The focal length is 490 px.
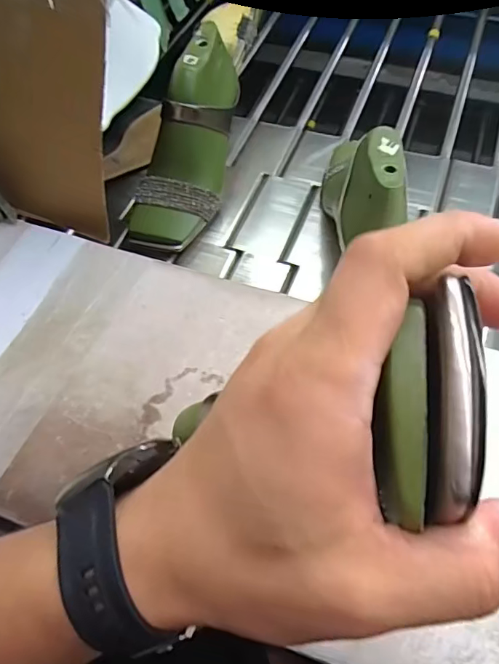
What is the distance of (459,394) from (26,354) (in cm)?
37.1

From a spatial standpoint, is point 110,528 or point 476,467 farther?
point 110,528

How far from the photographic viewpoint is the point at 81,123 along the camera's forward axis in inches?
15.83

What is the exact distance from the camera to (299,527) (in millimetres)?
127

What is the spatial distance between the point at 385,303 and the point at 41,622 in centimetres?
15.3

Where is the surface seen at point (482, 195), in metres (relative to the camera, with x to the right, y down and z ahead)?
(0.270, -0.158, 0.562)

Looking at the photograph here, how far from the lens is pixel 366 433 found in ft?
0.428

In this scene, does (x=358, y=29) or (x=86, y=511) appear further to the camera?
(x=358, y=29)

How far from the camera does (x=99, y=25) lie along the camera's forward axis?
1.183ft

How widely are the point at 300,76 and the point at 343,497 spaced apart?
106.6 centimetres

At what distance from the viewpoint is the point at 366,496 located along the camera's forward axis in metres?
0.133

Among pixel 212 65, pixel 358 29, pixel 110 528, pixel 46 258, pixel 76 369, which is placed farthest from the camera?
pixel 358 29

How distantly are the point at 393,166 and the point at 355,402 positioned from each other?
33.0cm

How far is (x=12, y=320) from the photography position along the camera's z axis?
424 mm

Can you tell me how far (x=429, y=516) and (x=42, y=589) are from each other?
0.128 meters

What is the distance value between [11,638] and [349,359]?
0.146m

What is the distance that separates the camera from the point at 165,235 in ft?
1.698

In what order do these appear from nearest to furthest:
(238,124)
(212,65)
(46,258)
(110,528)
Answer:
(110,528)
(46,258)
(212,65)
(238,124)

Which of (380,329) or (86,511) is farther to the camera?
(86,511)

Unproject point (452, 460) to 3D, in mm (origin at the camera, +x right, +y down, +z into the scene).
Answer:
(52, 33, 124)

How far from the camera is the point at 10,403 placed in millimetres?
386

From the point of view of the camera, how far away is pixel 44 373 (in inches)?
15.63

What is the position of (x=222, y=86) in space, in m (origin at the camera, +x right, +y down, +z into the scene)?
(-0.029, -0.270, 0.534)
